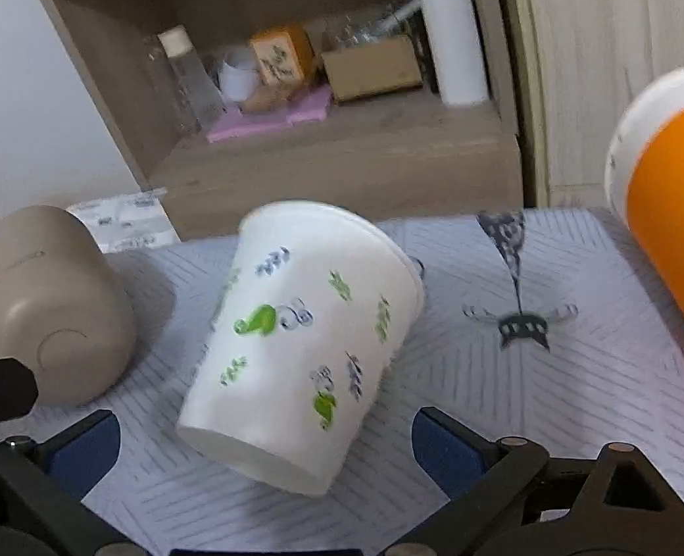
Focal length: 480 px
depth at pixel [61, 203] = 110.7 cm
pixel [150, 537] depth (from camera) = 15.3 cm
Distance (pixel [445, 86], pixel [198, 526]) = 53.9 cm
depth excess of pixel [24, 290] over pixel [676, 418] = 3.0 cm
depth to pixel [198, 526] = 15.4 cm
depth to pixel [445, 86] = 55.0 cm
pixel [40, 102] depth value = 91.0 cm
